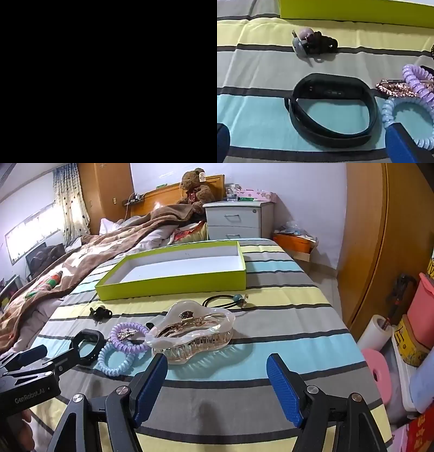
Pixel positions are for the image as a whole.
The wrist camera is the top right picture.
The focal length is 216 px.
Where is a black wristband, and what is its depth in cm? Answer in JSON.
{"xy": [334, 116], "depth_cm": 15.6}
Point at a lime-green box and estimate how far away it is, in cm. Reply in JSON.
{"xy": [380, 7], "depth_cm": 21.6}
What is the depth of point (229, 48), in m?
0.204
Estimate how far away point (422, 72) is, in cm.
17.1
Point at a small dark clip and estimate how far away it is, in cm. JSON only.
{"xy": [313, 42], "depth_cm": 19.3}
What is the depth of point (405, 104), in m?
0.162
